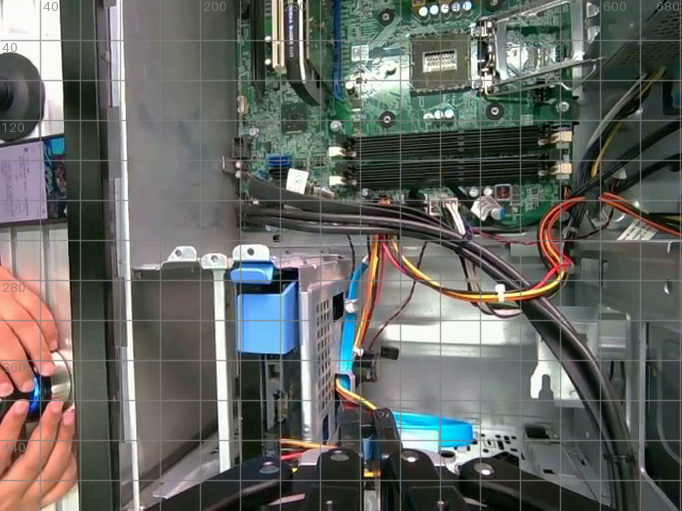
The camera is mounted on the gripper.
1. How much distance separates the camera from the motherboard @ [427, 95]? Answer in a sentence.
It's roughly 0.301 meters from the lens.
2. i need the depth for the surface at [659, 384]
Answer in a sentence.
The camera is 0.263 meters from the surface at [659, 384].
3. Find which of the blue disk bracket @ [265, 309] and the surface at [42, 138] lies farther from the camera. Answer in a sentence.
The more distant is the surface at [42, 138].
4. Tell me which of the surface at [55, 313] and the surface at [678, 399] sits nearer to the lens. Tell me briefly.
Should be the surface at [678, 399].
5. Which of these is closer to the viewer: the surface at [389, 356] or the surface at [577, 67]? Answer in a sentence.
The closer one is the surface at [577, 67].
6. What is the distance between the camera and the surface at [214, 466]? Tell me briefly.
Approximately 0.229 meters.
